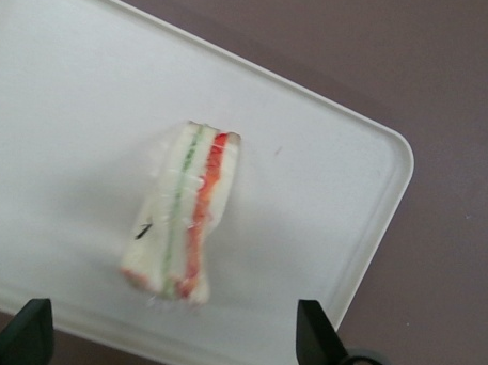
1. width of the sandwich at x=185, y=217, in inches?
That'd be about 3 inches.
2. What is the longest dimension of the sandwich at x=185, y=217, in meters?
Around 0.15 meters, longest side.
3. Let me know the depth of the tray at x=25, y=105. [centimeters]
The depth is 32 centimeters.
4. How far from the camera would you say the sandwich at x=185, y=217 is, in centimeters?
Looks like 35 centimeters.
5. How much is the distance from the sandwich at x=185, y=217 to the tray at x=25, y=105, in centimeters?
About 16 centimeters.
